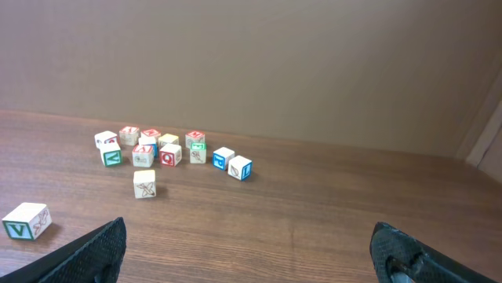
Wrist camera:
Operator: How long is a straight line from the fingertips to the white cube near (28, 220)? Answer in inches.
Robot: 12.6 inches.
